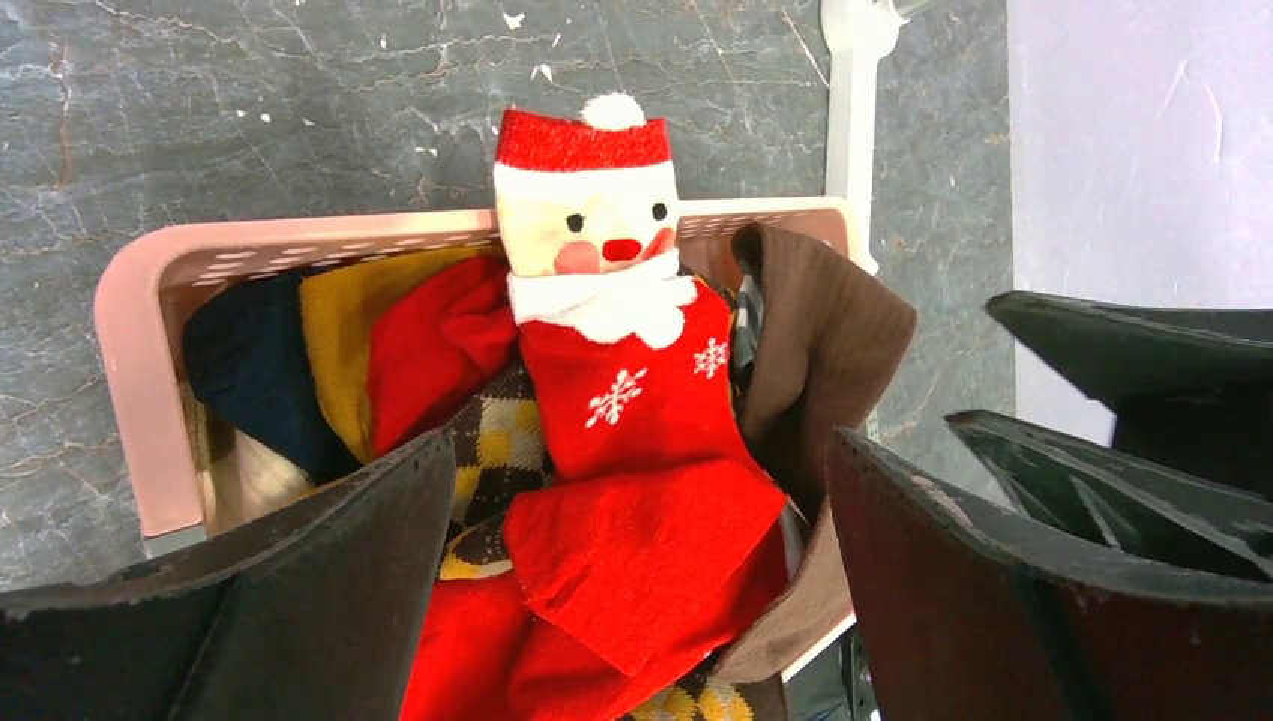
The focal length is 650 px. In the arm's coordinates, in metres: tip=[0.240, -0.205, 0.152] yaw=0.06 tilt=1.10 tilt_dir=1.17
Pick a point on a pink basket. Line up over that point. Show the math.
Pink basket: at (183, 262)
Spot straight below the gripper: (485, 429)
Offset right in the picture: about -0.081 m
Offset up in the picture: about 0.042 m
Picture right, in the arm's axes = (cos(yaw), sin(yaw)) = (cos(0.06), sin(0.06)) = (0.998, 0.060)
Picture up, in the arm's axes = (-sin(yaw), cos(yaw)) = (-0.060, 0.998)
Move = offset right * picture right + offset up * picture up = -0.081 * (0.998, 0.060) + 0.042 * (-0.060, 0.998) = (-0.083, 0.037) m
New position = tip + move = (0.240, -0.205) + (-0.083, 0.037) = (0.157, -0.168) m
Length of the move = sqrt((-0.083)^2 + 0.037^2) = 0.091 m
Lined up before the move (within 0.02 m)? 0.091 >= 0.02, so no
